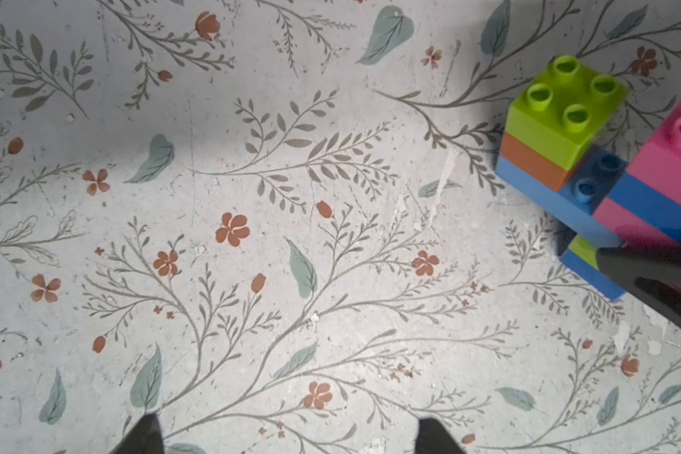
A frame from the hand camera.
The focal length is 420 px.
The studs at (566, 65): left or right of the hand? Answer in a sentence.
To bring the tool in line with the studs at (566, 65), nudge it right.

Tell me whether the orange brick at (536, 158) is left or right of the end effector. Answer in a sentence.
With the gripper as reference, the orange brick at (536, 158) sits to the right.

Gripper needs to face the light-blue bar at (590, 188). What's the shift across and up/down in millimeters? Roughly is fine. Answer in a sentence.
The alignment correction needed for the light-blue bar at (590, 188) in the gripper's own frame is 128 millimetres right and 8 millimetres up.

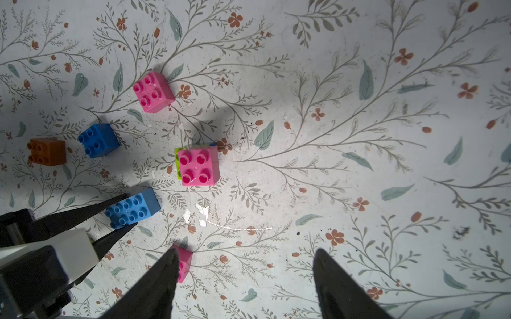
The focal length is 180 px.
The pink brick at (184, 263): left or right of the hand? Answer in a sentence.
To bring the tool in line with the pink brick at (184, 263), nudge it left.

